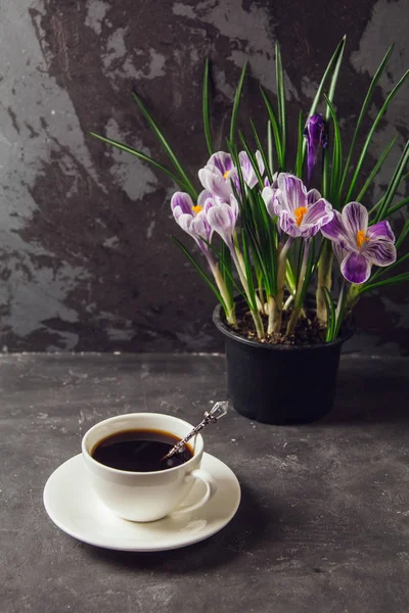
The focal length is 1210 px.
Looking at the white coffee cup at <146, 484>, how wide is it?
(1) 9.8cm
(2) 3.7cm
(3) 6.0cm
(1) 9.8cm
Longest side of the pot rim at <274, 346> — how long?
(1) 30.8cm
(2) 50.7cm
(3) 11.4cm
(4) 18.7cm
(3) 11.4cm
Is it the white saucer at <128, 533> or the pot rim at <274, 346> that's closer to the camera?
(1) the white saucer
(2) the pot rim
(1) the white saucer
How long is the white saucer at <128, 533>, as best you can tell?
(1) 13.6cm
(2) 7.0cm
(1) 13.6cm
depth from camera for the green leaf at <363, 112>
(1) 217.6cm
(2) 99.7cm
(2) 99.7cm
